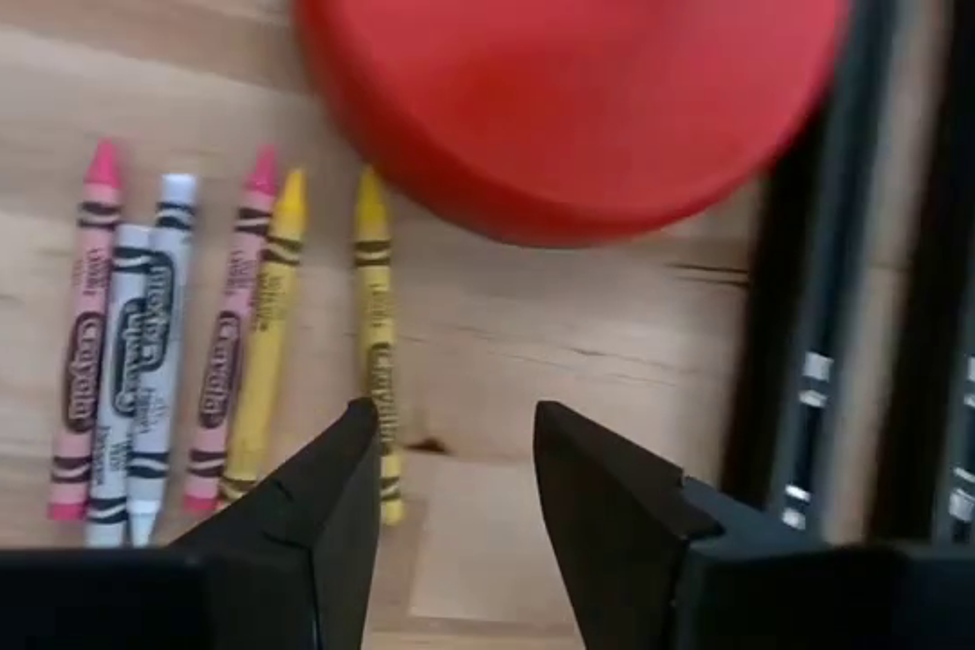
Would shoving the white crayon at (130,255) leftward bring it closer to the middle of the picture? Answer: no
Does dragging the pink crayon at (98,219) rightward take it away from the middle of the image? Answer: no
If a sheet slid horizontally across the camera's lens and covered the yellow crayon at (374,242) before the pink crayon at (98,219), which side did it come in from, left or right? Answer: right
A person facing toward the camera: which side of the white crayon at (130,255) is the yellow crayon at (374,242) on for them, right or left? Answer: left
